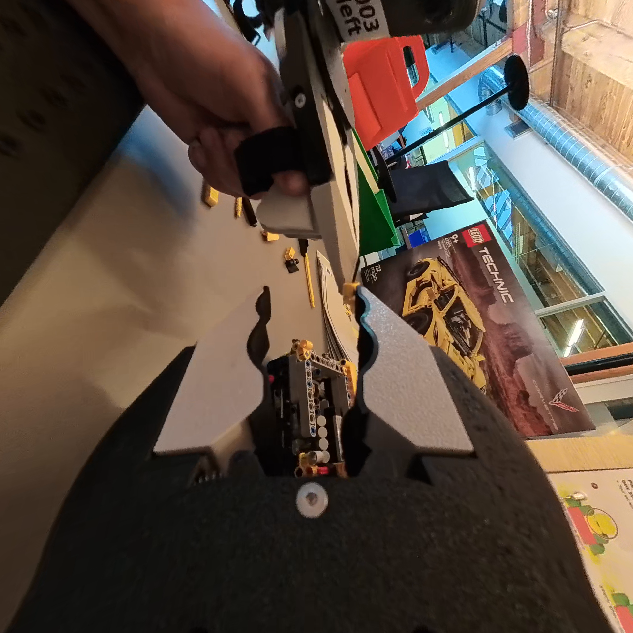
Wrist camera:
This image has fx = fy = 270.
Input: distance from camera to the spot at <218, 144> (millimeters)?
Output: The depth is 173 mm.
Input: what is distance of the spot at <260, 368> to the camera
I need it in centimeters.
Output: Maybe 21.0 cm.
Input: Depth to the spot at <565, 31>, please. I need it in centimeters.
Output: 351.3 cm.
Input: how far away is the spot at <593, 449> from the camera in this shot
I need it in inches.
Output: It's roughly 14.3 in from the lens.
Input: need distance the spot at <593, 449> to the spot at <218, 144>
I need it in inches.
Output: That's roughly 22.2 in.
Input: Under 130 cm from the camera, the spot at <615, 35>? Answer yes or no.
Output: No
